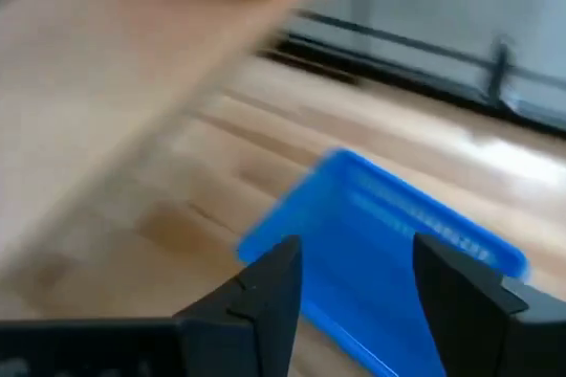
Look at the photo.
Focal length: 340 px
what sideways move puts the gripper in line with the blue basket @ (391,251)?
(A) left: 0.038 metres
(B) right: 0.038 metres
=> B
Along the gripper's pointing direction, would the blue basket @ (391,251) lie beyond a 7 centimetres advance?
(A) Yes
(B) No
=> A
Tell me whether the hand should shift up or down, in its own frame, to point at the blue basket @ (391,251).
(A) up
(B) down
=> B
